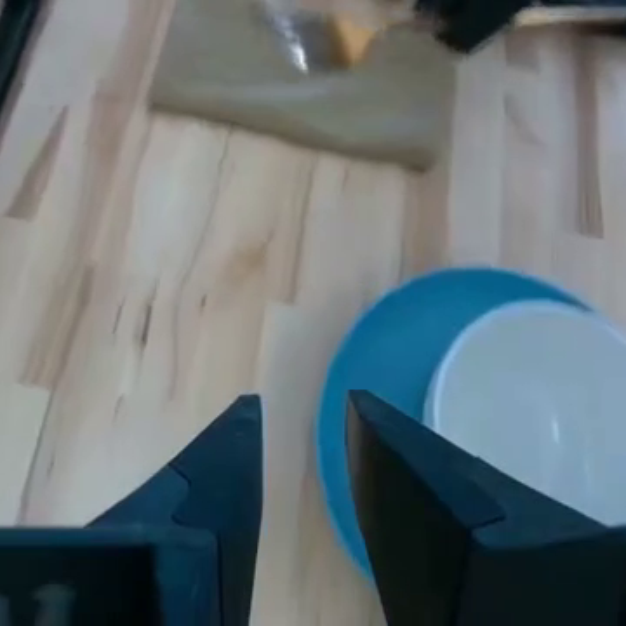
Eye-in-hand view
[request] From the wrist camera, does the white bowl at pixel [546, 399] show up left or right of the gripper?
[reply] right
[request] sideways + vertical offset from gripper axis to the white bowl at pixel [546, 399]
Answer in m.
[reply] right 0.184 meters and down 0.118 meters
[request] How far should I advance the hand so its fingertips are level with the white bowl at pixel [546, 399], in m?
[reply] 0.230 meters
